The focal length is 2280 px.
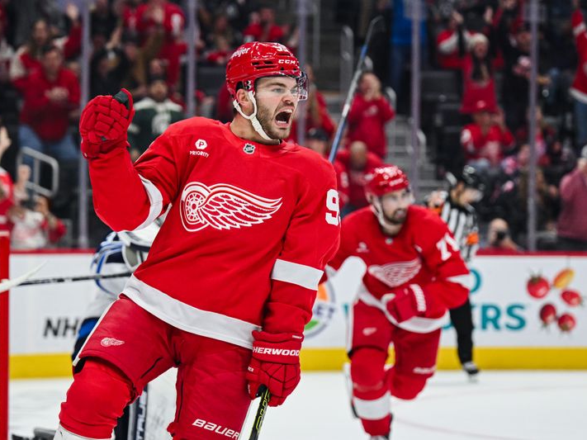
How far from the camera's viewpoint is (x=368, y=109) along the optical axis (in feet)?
50.5

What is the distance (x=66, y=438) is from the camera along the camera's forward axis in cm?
515

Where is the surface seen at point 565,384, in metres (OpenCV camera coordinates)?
(1.67, 1.01, 14.07)

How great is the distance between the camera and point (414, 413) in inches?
470

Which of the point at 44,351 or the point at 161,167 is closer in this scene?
the point at 161,167

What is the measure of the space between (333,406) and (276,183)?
680 cm

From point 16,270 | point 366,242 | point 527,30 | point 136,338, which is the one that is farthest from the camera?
point 527,30

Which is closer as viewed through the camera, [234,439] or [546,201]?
[234,439]

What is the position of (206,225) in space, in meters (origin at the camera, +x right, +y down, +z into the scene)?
(-0.21, 0.01, 5.49)

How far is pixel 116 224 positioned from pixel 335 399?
750 cm

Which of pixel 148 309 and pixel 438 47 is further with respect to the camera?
pixel 438 47

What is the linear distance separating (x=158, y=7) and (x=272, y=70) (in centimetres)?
956

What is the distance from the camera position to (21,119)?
14279 mm

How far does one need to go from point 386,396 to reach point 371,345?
1.01ft

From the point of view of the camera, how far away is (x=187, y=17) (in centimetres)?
1496

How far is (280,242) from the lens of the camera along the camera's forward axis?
564 centimetres

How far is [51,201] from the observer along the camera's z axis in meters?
14.1

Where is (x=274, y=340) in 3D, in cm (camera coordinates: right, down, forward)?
(-5, 29, 543)

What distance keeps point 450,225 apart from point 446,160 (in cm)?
156

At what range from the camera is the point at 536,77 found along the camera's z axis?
15737 millimetres

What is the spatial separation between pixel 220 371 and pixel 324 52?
35.3 feet

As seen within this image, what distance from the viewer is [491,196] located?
15556 millimetres

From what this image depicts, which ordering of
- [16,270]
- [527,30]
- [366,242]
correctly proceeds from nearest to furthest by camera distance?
1. [366,242]
2. [16,270]
3. [527,30]
